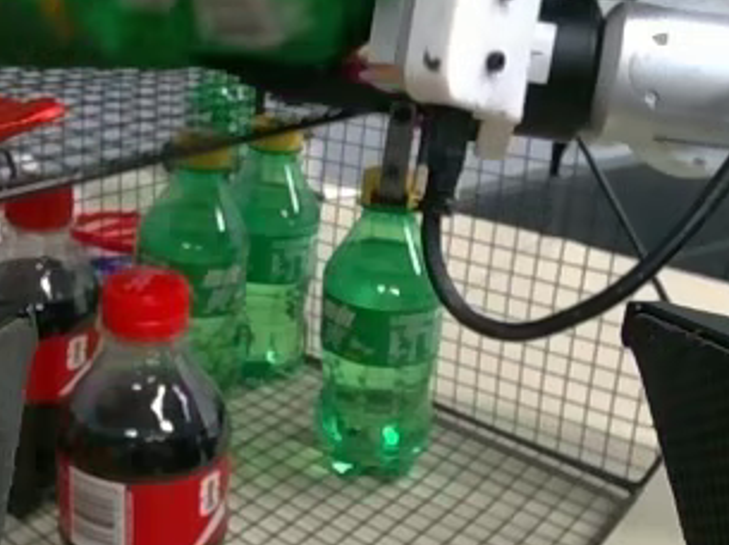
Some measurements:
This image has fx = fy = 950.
Is point 715,343 more remote from the camera than point 357,390?
[1] No
[2] Yes
=> 1
From where this photo was taken, how far away is the cola bottles located at 132,476?
[1] 59.8 centimeters
[2] 29.7 centimeters
=> 2
Is it point 641,94 or point 118,161 that's farther from the camera?
[1] point 641,94
[2] point 118,161
=> 1
Which one's further back, point 216,543 or point 323,424?
[1] point 216,543
[2] point 323,424
=> 2
camera to point 589,486 distance pls
[1] 50.1 centimeters
[2] 93.6 centimeters
=> 1
How distant is the cola bottles located at 132,476 from point 216,543?
[1] 4.8 centimeters
[2] 9.2 centimeters
=> 1
how far is point 357,390 from point 641,94 in real life
[1] 20.8 centimeters
[2] 6.5 centimeters
[3] 3.6 centimeters
[4] 11.6 centimeters
=> 1
